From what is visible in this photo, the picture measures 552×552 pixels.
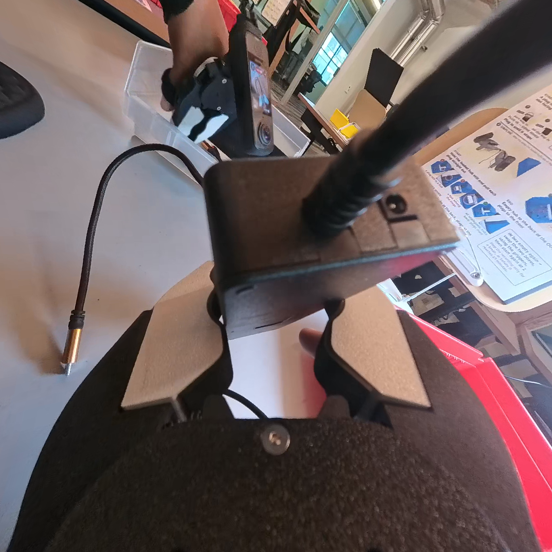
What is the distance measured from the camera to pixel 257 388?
0.21 meters

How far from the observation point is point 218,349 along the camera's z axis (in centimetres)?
7.4

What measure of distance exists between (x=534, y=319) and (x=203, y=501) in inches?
109.71

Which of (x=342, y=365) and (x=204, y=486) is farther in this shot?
(x=342, y=365)

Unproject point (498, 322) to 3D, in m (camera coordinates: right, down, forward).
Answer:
(1.298, 0.270, 1.348)

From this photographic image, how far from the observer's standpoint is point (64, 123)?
0.855ft

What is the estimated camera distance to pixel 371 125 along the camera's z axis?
72.95 inches

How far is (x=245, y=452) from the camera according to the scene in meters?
0.05

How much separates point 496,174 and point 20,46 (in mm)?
726

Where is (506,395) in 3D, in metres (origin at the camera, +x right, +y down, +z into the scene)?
(0.333, 0.173, 0.334)

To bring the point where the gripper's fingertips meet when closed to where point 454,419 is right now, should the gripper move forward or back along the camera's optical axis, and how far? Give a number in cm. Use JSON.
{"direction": "back", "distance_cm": 8.8}

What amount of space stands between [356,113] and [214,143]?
204.9 cm

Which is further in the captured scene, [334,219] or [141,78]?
[141,78]

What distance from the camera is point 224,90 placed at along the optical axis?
0.28 metres

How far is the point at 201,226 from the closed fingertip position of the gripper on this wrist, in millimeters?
189

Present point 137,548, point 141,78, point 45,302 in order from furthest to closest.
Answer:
point 141,78 > point 45,302 > point 137,548

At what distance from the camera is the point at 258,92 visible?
0.26 metres

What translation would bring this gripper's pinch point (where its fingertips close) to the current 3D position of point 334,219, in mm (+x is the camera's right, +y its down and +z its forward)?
(13, -3, -96)

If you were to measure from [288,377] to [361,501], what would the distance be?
21.3 cm

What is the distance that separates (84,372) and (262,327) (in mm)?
130

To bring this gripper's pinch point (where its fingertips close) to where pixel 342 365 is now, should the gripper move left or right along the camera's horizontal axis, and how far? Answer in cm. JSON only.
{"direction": "right", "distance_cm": 2.0}

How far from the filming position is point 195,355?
0.07 metres

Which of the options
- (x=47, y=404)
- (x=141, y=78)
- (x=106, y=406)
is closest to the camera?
(x=106, y=406)

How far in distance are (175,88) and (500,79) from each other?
37.0cm

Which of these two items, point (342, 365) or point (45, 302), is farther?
point (45, 302)

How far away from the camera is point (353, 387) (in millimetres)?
65

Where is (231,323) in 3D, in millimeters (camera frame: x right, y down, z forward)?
(-16, 16, 80)
